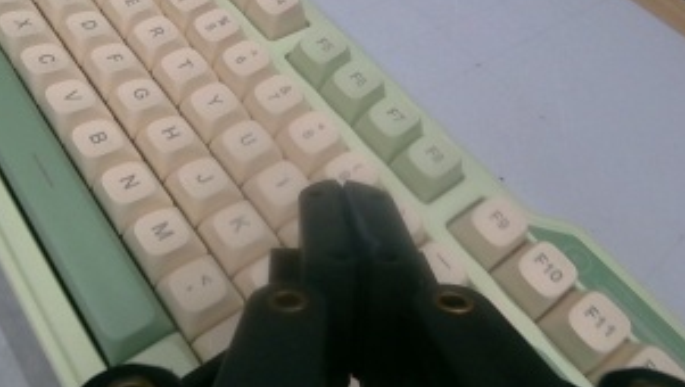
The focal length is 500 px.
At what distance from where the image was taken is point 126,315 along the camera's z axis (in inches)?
4.64

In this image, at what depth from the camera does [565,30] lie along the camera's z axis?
298 millimetres

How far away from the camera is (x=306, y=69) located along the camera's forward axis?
0.586ft

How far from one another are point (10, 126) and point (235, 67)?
72 millimetres

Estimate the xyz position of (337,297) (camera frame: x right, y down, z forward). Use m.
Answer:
(-0.001, 0.017, 0.079)

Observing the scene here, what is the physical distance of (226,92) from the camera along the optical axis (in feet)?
0.53

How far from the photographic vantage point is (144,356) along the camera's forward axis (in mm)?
114

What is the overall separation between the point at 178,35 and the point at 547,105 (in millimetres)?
179

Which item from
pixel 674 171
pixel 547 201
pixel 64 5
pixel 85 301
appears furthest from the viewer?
pixel 674 171

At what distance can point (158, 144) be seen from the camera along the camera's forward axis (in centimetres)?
14.6

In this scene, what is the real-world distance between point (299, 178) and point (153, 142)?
46 mm

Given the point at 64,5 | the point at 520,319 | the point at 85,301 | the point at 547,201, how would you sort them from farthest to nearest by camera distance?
the point at 547,201
the point at 64,5
the point at 520,319
the point at 85,301

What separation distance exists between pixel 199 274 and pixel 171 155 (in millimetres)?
40

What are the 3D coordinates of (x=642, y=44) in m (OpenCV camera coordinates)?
(0.176, -0.088, 0.309)

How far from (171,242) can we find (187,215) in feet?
0.04

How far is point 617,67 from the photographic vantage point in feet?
0.95

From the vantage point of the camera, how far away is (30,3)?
0.556ft

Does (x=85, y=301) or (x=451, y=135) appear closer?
(x=85, y=301)

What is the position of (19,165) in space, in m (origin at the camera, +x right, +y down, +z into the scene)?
(-0.092, -0.008, 0.132)

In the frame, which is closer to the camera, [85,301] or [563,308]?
[85,301]

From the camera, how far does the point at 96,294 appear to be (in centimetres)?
11.9

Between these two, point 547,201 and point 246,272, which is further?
point 547,201

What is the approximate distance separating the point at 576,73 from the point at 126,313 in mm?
256
